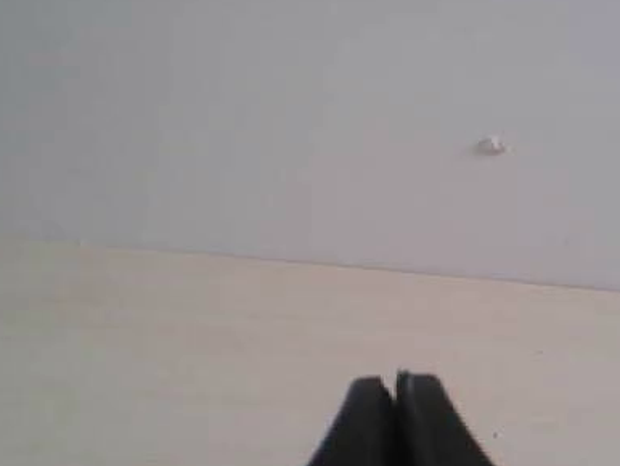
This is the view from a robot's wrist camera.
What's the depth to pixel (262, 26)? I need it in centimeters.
Roughly 60.0cm.

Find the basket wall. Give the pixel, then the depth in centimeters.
I don't see any basket wall in this image.

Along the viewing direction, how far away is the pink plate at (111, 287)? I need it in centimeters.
I can't find the pink plate in this picture.

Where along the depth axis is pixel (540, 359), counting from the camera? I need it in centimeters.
Roughly 58.4cm.

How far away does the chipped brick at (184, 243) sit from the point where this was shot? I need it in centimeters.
The camera can't see the chipped brick from here.

